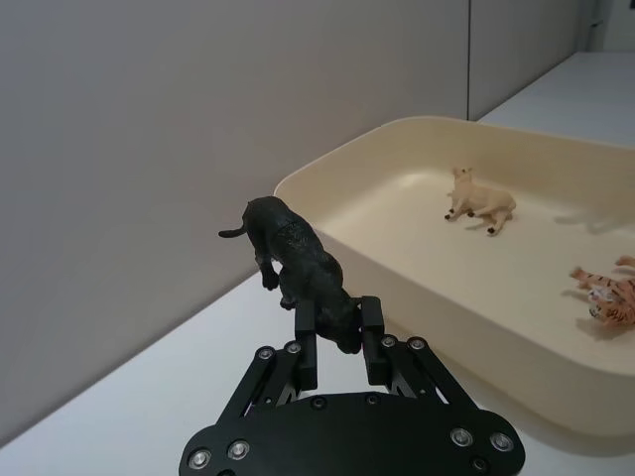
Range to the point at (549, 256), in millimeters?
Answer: 358 mm
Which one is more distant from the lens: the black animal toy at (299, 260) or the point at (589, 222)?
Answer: The point at (589, 222)
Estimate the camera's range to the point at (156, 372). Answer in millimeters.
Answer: 333 mm
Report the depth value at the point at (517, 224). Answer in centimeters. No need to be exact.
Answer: 40 cm
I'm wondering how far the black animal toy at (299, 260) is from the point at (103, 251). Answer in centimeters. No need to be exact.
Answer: 21 cm
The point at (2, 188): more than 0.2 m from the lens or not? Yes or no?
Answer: Yes
